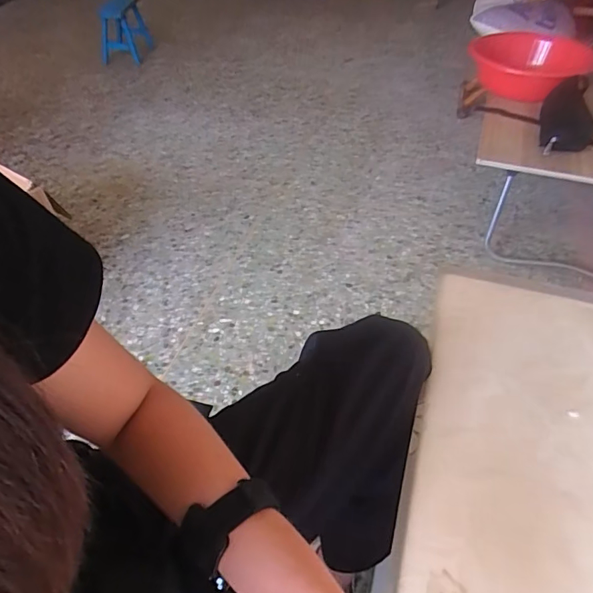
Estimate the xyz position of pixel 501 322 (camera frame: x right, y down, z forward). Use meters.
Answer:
(0.251, 0.031, 0.570)

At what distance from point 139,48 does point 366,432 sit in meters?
2.56

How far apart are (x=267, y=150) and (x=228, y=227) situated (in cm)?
48.0

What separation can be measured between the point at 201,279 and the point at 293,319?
281mm

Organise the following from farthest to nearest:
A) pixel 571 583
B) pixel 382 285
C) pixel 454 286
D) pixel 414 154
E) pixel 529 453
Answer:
pixel 414 154 → pixel 382 285 → pixel 454 286 → pixel 529 453 → pixel 571 583

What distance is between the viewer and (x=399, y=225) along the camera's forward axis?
137.9 cm

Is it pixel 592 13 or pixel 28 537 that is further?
pixel 592 13

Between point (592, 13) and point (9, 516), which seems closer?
point (9, 516)

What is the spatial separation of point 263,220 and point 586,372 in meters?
1.01

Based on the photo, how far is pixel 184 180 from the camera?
5.134 ft

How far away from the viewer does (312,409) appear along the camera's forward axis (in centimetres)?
44.9

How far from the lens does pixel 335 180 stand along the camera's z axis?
1.55 m

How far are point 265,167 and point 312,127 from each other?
0.36 metres

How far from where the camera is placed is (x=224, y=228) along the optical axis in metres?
1.36

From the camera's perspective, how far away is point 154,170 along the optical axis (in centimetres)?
158.3

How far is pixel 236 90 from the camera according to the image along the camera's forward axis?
85.64 inches

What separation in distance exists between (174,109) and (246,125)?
1.169ft

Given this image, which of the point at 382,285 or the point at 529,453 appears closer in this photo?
the point at 529,453

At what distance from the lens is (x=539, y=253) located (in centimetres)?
127.1

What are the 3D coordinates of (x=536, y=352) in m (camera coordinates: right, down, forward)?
(0.276, 0.064, 0.537)

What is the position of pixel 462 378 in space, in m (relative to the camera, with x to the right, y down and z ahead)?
(0.182, 0.089, 0.509)

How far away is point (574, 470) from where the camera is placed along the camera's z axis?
444 mm

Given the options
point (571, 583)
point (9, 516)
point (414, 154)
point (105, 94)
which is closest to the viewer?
point (9, 516)
